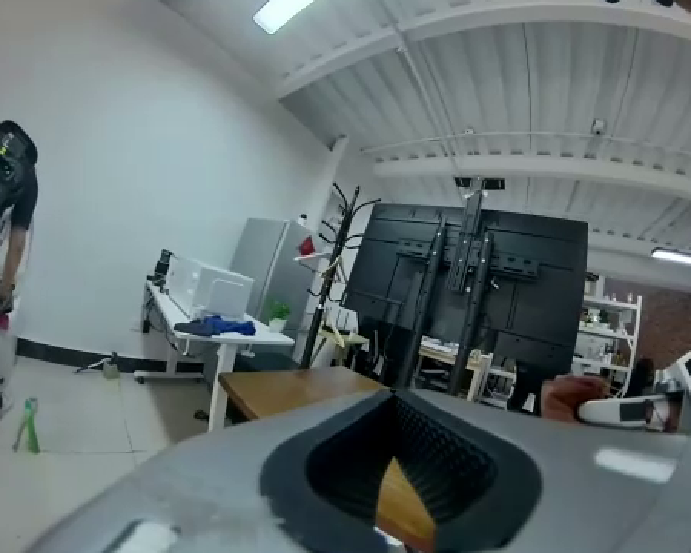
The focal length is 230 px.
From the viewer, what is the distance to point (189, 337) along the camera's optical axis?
2.740 ft

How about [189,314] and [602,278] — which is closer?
[189,314]

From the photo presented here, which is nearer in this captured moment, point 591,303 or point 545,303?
point 545,303

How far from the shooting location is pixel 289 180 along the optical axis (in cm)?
236.7

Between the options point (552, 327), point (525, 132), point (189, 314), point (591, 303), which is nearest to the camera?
point (552, 327)

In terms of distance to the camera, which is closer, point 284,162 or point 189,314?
point 189,314

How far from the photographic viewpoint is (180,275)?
1.184 m

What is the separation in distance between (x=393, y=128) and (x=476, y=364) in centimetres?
270.3

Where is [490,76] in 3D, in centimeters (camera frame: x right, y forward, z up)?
(104.5, 121.1, 156.3)

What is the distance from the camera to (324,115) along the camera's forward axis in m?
2.353

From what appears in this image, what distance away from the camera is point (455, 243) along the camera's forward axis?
0.961m

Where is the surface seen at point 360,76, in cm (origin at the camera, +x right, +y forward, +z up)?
(6.4, 169.3, 179.6)

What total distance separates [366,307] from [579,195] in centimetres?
292.5

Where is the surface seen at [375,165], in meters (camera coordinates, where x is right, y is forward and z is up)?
(0.374, 2.945, 1.519)

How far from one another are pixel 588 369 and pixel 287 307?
12.930ft

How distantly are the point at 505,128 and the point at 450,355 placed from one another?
2396 millimetres

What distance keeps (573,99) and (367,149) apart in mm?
2276

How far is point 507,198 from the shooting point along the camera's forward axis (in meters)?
2.566

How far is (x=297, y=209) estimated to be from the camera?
8.189 ft

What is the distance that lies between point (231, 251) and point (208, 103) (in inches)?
50.86

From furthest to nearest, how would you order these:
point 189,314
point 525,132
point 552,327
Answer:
point 525,132
point 189,314
point 552,327

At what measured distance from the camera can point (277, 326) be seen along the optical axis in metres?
1.309

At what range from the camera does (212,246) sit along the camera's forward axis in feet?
6.226
